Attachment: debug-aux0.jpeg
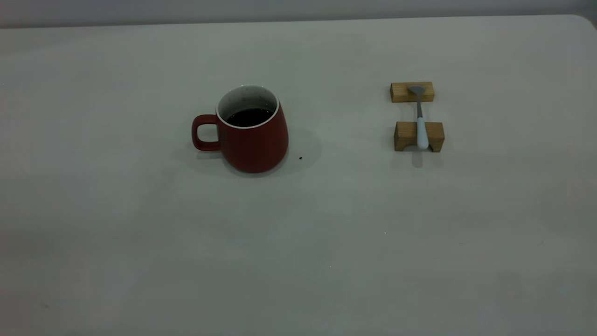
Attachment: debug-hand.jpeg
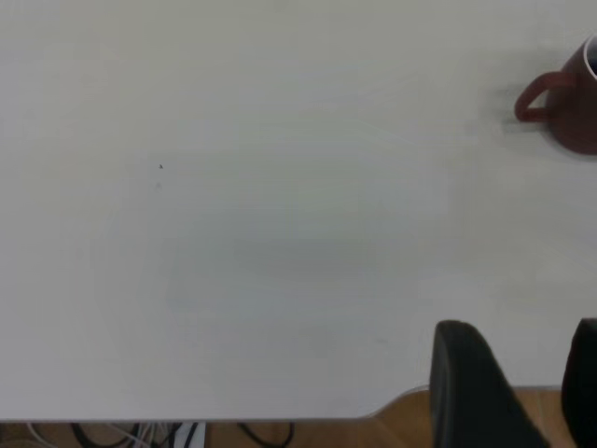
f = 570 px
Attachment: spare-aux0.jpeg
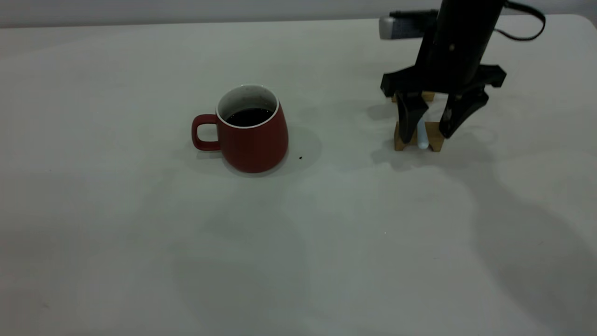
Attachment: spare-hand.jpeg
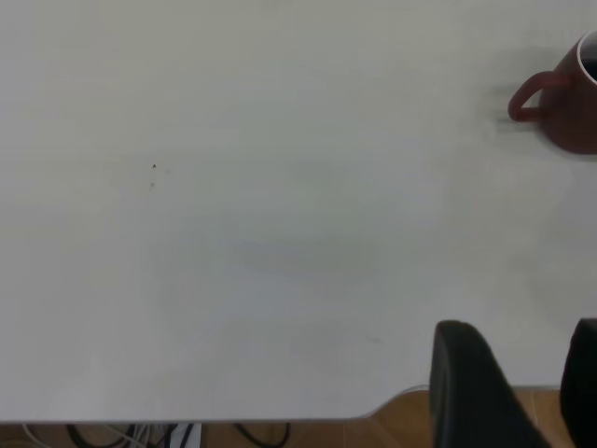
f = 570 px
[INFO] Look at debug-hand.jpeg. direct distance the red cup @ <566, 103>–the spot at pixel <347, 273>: 25.5 cm
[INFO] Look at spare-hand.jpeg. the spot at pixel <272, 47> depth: 62.9 cm
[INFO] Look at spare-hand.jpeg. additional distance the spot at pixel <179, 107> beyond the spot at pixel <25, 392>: 12.4 cm
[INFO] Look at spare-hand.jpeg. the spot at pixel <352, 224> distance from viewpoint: 53.4 cm
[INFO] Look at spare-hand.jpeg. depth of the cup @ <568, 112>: 52.4 cm
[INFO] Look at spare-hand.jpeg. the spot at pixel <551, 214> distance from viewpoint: 53.6 cm
